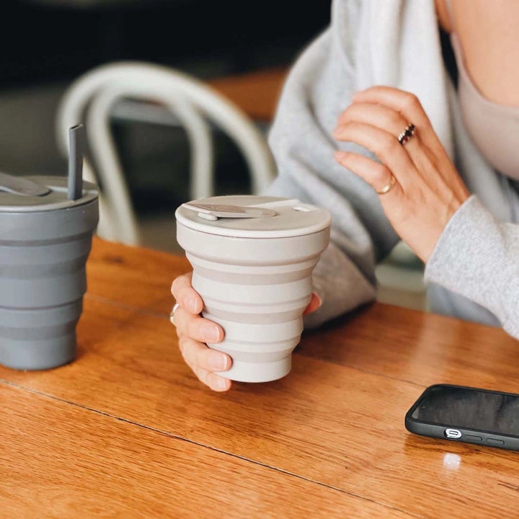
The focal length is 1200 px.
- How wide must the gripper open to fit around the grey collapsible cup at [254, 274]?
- About 7.9 cm
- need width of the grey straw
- About 0.9 cm
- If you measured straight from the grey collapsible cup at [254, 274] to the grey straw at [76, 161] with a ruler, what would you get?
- About 15.3 cm
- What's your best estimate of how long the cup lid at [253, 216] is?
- About 10.0 cm
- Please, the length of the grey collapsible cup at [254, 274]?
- About 11.9 cm
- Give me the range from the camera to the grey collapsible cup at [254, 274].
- About 75.5 cm
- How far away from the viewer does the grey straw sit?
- About 81.1 cm
